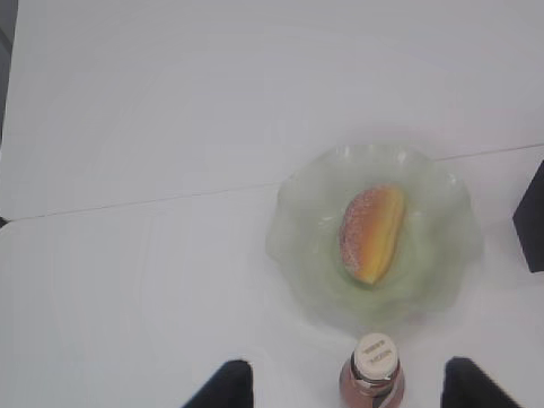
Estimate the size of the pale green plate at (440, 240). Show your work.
True size ≈ 21.3 cm
Edges: (293, 289), (461, 182)
Size in pixels = √((461 − 293)² + (289 − 182)²) = 199 px
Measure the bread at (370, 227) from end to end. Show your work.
True size ≈ 10.5 cm
Edges: (357, 279), (381, 186)
Size in pixels = √((381 − 357)² + (279 − 186)²) = 96 px
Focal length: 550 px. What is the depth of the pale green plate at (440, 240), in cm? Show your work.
Depth = focal length × true size ÷ size in pixels = 550 × 21.3 ÷ 199 = 58.9 cm
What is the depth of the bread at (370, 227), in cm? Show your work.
Depth = focal length × true size ÷ size in pixels = 550 × 10.5 ÷ 96 = 60.2 cm
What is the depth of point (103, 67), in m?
0.750
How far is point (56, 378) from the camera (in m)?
0.561
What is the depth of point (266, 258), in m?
0.615
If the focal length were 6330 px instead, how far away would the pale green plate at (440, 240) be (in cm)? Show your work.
Depth = focal length × true size ÷ size in pixels = 6330 × 21.3 ÷ 199 = 677.5 cm
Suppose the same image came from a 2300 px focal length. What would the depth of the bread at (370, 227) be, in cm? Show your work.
Depth = focal length × true size ÷ size in pixels = 2300 × 10.5 ÷ 96 = 251.6 cm
